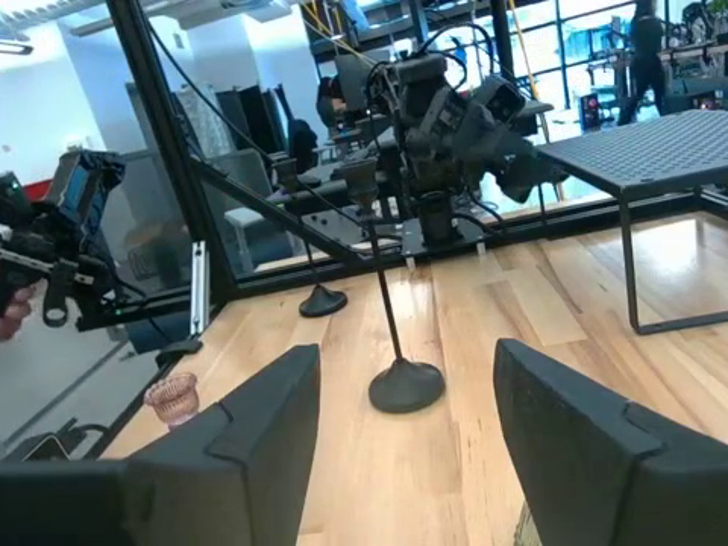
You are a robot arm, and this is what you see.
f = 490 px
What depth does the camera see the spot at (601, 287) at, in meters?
0.541 m.
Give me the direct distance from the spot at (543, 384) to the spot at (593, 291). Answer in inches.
19.8 in.
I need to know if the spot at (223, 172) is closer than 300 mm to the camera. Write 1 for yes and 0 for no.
0
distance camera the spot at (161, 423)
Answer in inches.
19.6 in.
